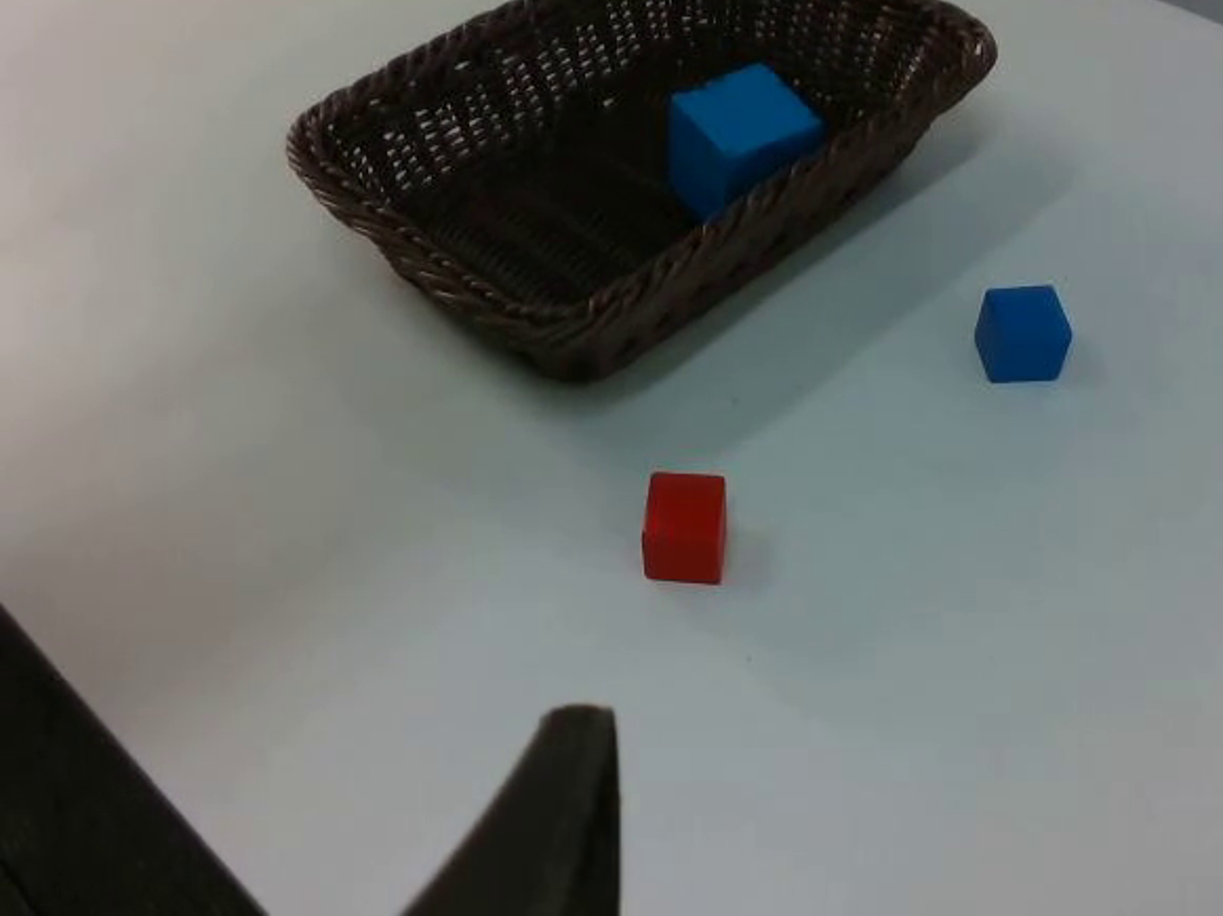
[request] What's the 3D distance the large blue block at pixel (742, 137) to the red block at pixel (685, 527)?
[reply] 0.190 m
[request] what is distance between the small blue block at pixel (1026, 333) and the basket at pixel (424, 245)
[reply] 0.246 m
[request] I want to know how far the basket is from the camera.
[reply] 0.509 m
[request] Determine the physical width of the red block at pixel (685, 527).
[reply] 0.030 m
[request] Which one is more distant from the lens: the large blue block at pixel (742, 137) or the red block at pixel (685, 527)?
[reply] the large blue block
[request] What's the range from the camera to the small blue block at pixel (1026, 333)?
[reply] 0.528 m
